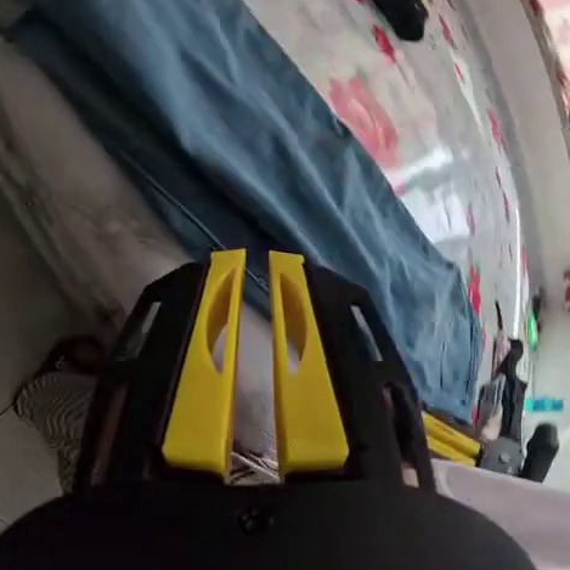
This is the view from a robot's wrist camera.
Need depth of point (546, 202) from the camera. Tell me briefly. Point (546, 202) sits 190.1 cm from the camera.
camera to point (512, 354) distance pls
Tell me briefly. Along the camera's viewing axis, point (512, 354) is 108.7 cm out.
I'm wondering how far point (159, 421) is from point (428, 124). Tell me briefly. Going straight from point (428, 124) to point (159, 421) covers 81.7 cm.
Taking 6 cm as the threshold, is point (171, 359) beyond it from the camera? Yes or no? yes
